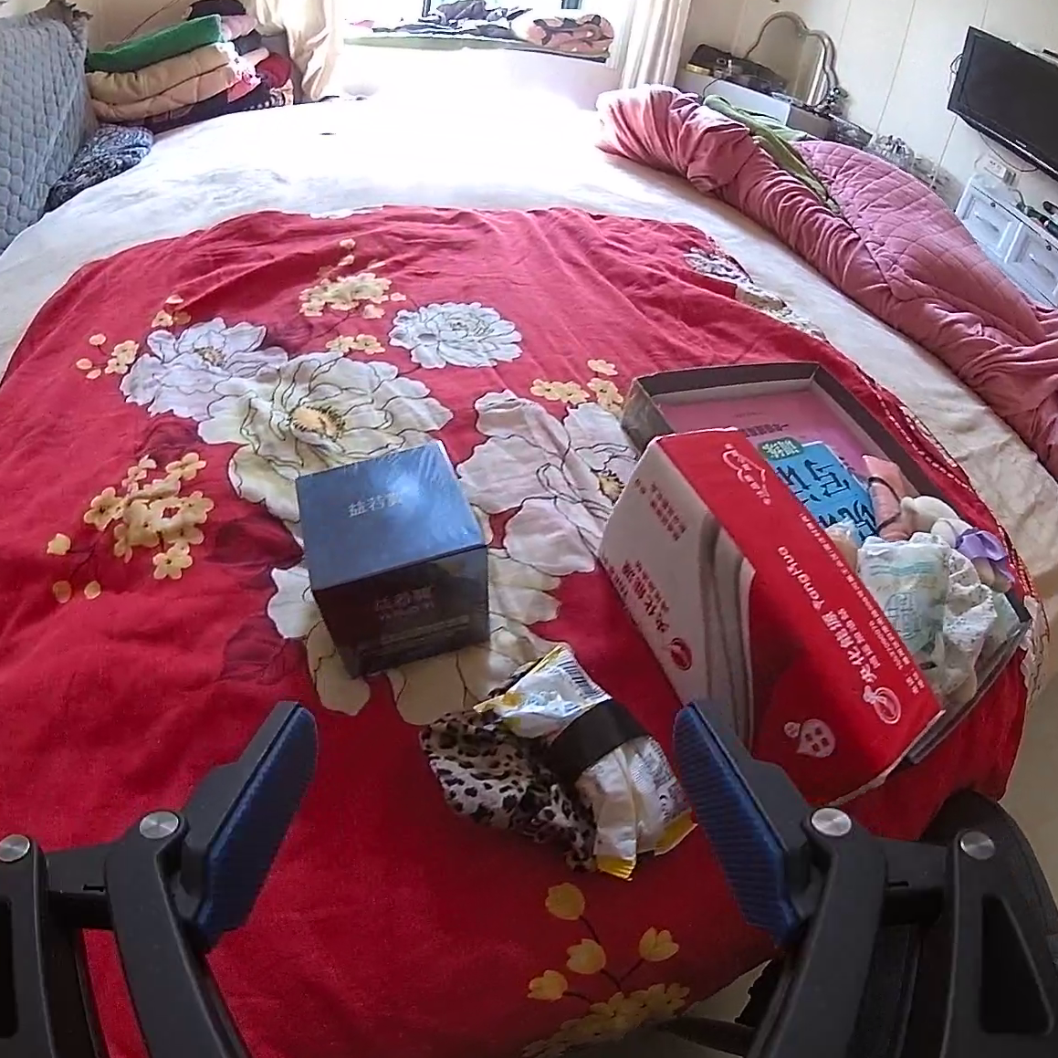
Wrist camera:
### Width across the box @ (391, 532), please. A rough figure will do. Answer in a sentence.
The box @ (391, 532) is approximately 3 in in width.

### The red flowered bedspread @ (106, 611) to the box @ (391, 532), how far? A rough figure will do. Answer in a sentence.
Between the red flowered bedspread @ (106, 611) and the box @ (391, 532), the distance is 7 in.

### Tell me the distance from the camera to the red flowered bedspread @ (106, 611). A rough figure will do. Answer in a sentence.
From where the picture was taken, the red flowered bedspread @ (106, 611) is about 10 in away.

